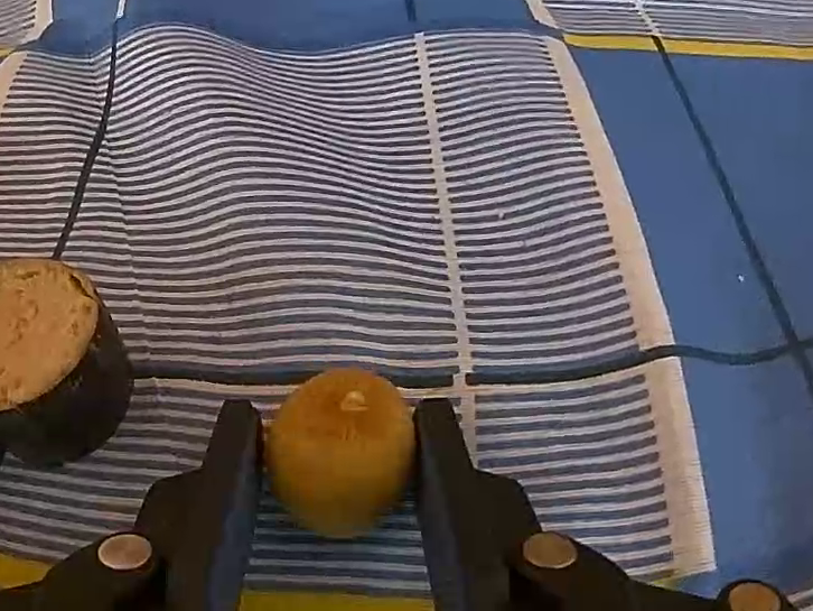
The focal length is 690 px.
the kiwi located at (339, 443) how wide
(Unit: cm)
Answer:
2.7 centimetres.
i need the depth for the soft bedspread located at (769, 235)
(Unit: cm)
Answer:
14.3 centimetres.
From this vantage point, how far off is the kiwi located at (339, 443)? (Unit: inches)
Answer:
4.1 inches.
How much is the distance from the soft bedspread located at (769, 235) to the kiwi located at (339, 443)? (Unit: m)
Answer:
0.116 metres.
